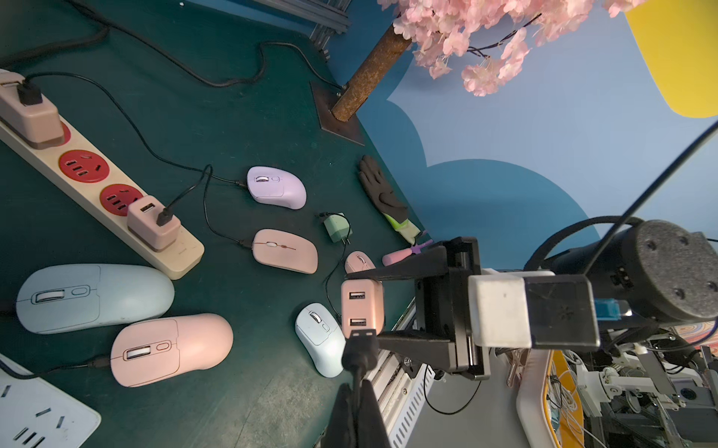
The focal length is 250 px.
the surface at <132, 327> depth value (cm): 25
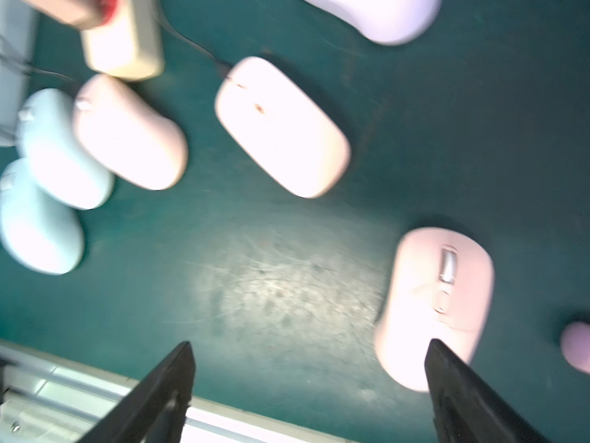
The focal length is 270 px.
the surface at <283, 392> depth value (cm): 23
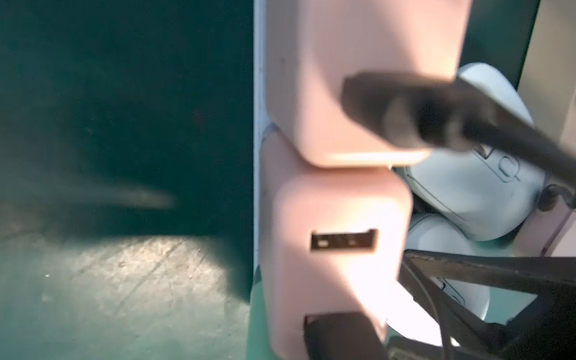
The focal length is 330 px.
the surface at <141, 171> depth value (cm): 11
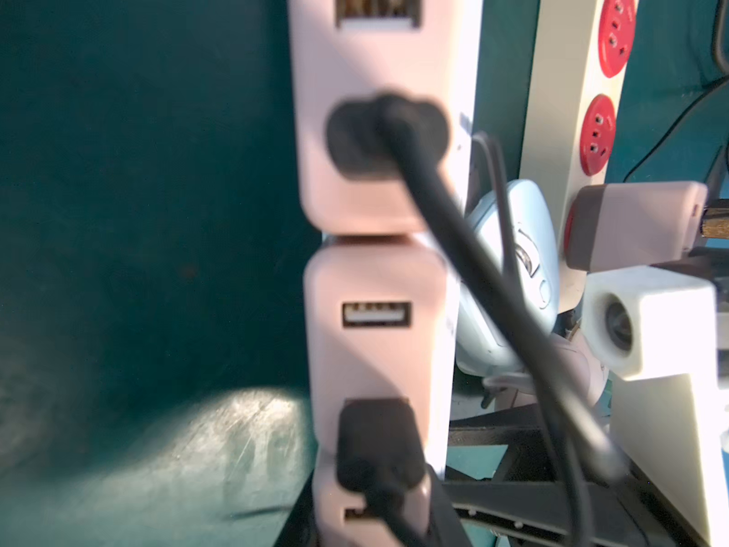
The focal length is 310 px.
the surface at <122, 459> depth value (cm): 9
